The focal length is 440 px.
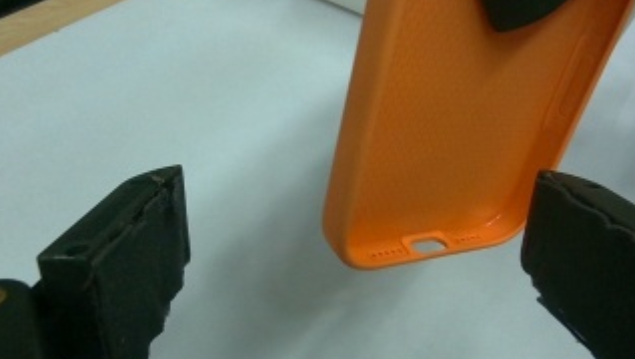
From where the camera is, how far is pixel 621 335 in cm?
6.1

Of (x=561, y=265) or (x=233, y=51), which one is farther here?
(x=233, y=51)

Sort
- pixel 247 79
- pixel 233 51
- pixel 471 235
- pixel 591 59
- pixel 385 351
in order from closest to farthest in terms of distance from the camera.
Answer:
pixel 591 59 → pixel 471 235 → pixel 385 351 → pixel 247 79 → pixel 233 51

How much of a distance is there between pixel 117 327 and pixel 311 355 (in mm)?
146

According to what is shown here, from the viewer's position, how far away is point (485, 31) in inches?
4.26

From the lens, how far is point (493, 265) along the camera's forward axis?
0.739 feet

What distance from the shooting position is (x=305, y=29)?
36.2 centimetres

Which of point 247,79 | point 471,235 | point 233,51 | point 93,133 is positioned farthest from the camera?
point 233,51

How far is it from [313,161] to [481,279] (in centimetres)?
11.6

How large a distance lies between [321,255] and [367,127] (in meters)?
0.14

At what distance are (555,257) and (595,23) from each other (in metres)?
0.08

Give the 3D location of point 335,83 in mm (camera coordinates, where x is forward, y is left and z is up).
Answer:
(317, -13, 70)

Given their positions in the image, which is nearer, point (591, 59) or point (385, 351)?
point (591, 59)

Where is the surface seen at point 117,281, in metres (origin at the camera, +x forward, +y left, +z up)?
(0.064, 0.030, -0.015)

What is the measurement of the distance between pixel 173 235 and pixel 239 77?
25.0 centimetres

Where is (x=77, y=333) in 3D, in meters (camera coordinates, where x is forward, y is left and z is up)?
(0.060, 0.033, -0.021)

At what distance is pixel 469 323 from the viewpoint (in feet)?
0.67

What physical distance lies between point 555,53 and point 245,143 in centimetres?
19.2

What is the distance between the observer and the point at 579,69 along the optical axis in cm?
12.9

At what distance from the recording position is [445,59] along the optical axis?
4.26 inches

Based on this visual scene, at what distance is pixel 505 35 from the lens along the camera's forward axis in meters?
0.11

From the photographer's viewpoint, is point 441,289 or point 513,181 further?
point 441,289

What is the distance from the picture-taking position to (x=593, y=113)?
0.30m
